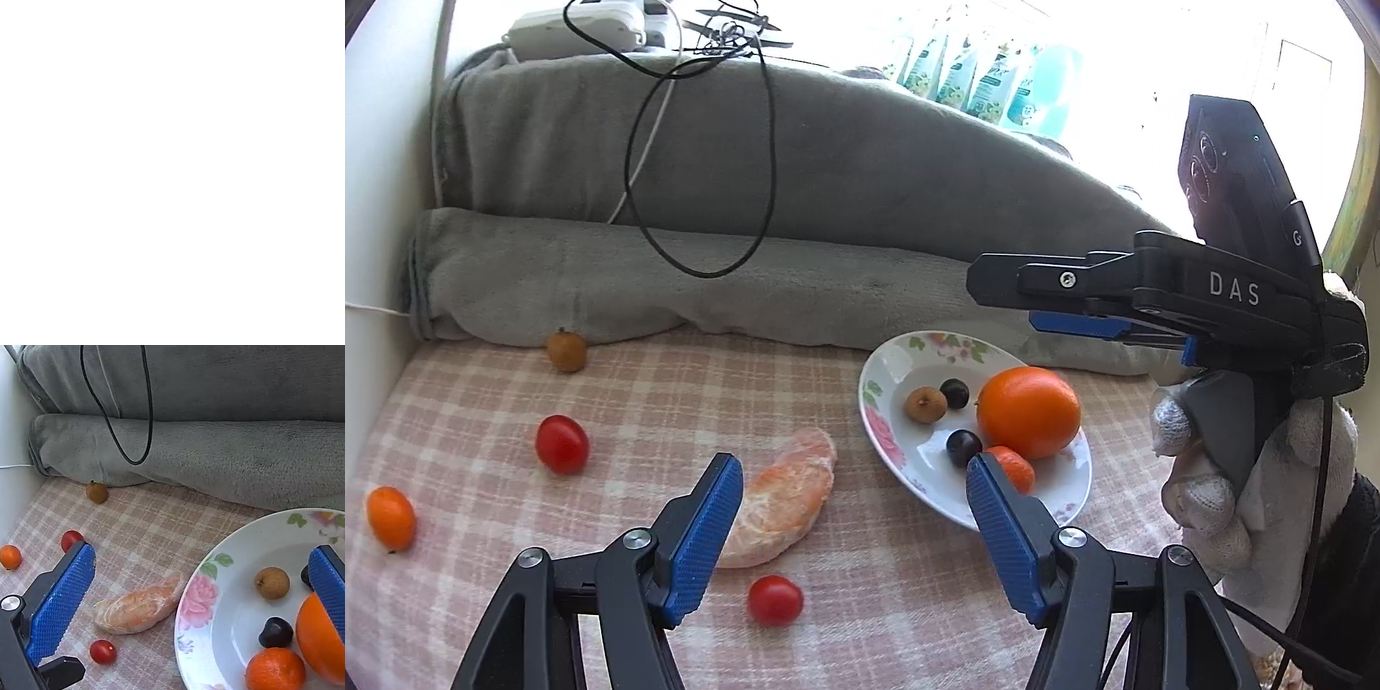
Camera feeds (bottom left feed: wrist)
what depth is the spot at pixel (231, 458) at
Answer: 227 mm.
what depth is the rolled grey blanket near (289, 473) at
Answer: 202 mm.
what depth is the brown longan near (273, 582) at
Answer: 191 mm.
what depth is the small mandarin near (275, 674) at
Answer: 145 mm.
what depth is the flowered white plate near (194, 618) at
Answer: 202 mm.
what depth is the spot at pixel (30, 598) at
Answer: 81 mm.
